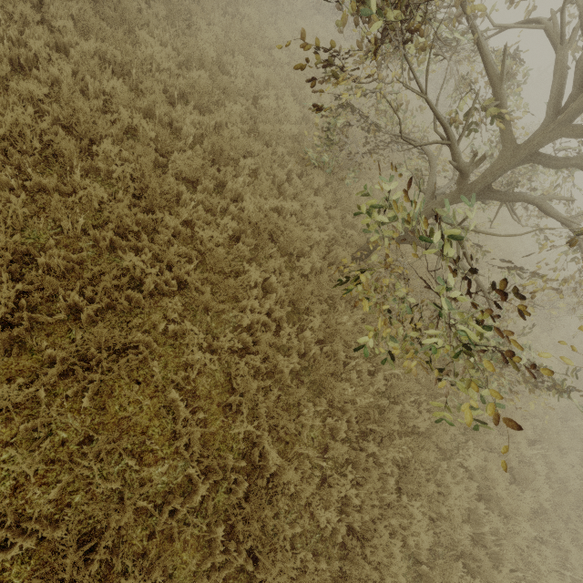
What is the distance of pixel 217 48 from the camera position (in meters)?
7.87

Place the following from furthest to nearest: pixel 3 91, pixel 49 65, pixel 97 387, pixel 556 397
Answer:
pixel 556 397, pixel 49 65, pixel 3 91, pixel 97 387

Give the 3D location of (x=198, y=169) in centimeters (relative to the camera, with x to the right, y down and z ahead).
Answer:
(-191, -248, 595)

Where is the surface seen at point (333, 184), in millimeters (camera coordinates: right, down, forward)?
(1200, -3032, 8258)

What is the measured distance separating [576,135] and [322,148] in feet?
14.4

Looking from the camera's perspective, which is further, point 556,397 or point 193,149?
point 556,397

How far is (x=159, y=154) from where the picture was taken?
6.06 meters

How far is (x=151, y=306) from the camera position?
4.68 m

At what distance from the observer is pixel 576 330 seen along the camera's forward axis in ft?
38.4

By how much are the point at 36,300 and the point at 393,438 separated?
604 cm

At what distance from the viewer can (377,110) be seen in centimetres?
627

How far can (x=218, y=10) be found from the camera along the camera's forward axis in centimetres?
908

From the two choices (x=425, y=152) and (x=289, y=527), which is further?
(x=425, y=152)

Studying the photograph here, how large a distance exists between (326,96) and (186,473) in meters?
10.7

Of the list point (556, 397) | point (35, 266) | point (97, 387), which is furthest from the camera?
point (556, 397)

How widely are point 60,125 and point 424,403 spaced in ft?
28.4

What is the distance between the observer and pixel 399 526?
16.2 feet

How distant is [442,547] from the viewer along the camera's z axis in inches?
211

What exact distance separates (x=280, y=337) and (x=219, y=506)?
2.65 m

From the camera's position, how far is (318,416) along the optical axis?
17.3 ft

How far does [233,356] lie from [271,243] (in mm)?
2491

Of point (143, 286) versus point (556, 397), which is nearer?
point (143, 286)

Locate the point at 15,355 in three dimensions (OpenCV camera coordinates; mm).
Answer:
(-3373, 786, 3568)
